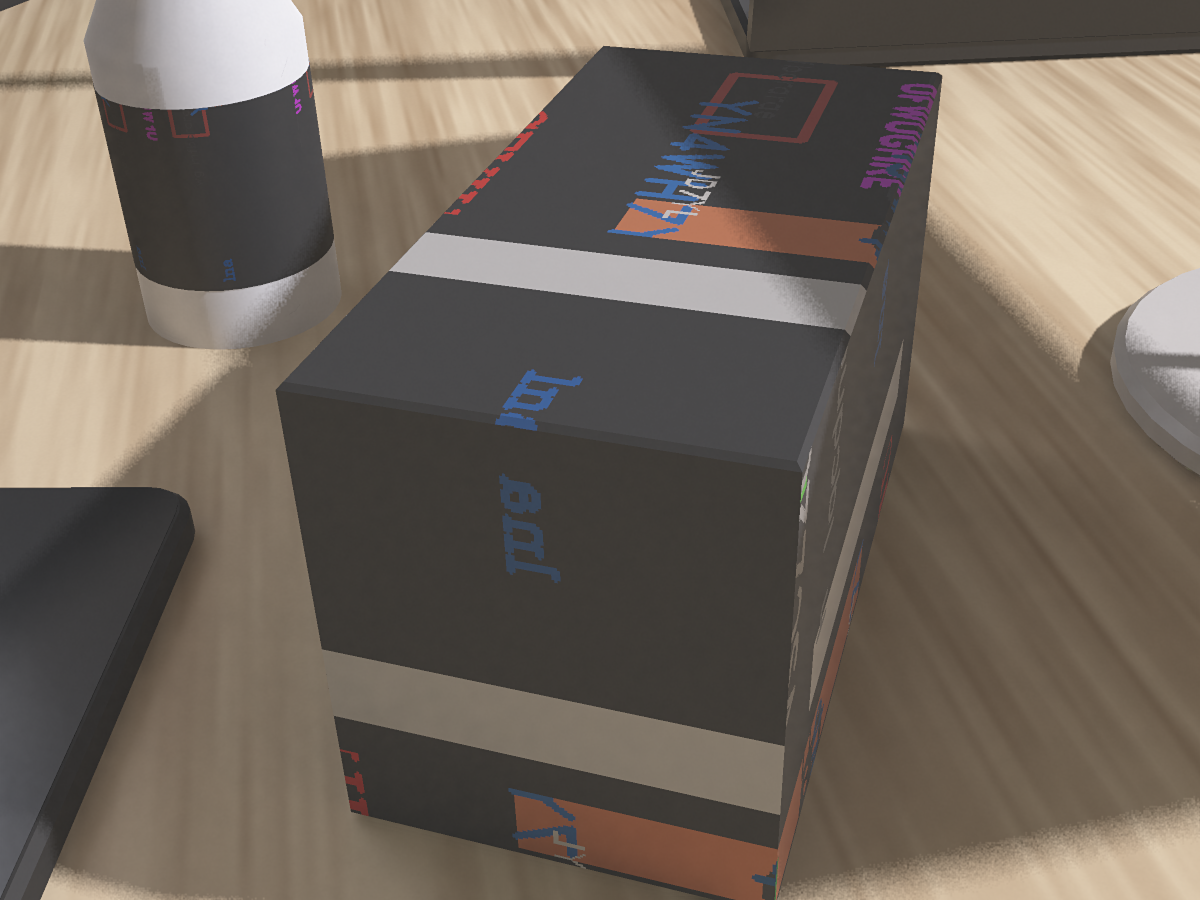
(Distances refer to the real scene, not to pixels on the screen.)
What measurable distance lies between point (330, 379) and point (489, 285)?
0.03 m

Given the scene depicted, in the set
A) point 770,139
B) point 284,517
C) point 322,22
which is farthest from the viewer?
point 322,22

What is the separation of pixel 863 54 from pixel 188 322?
0.25m

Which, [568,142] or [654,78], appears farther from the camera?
[654,78]

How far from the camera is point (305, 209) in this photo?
322 mm

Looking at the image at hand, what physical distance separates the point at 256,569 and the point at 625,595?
0.365ft

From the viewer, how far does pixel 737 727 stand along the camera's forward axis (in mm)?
177

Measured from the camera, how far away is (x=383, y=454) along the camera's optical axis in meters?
0.17

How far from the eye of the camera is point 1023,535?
26.3 cm

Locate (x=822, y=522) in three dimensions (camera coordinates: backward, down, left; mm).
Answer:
(-179, 9, -28)

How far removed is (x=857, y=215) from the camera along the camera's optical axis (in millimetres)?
204

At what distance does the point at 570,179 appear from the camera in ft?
0.71

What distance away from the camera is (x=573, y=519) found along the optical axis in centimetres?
16.7

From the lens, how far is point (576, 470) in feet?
0.54

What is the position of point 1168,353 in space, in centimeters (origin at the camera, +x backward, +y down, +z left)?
(-30.0, -2.0, -11.9)

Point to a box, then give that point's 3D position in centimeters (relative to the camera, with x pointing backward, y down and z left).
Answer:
(621, 465), at (-16.1, 0.2, -0.2)

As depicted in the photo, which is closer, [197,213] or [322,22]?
[197,213]
